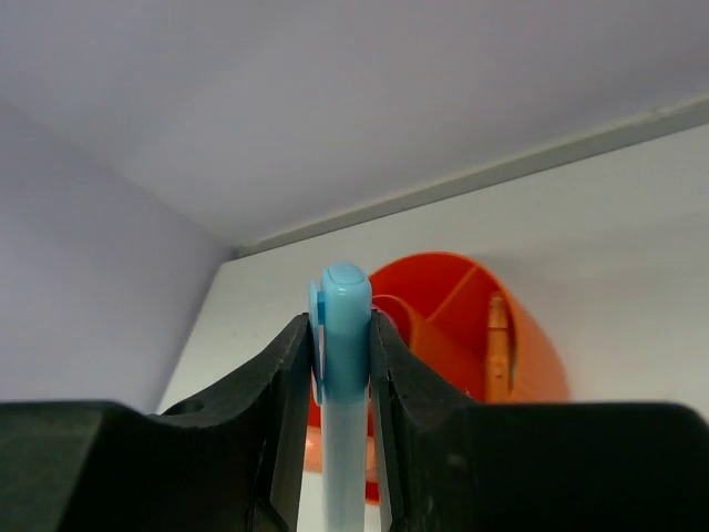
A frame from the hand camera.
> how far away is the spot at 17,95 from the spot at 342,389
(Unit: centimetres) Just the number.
63.5
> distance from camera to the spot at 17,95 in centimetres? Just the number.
54.0
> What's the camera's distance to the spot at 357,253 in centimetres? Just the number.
49.2
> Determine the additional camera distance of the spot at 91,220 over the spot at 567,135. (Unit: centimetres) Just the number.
23.0
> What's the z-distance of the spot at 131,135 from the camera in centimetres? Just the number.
55.7
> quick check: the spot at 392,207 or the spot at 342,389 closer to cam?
spot at 342,389
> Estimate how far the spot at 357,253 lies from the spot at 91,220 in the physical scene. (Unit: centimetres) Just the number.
40.2
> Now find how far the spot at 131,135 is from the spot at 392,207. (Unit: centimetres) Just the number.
34.9
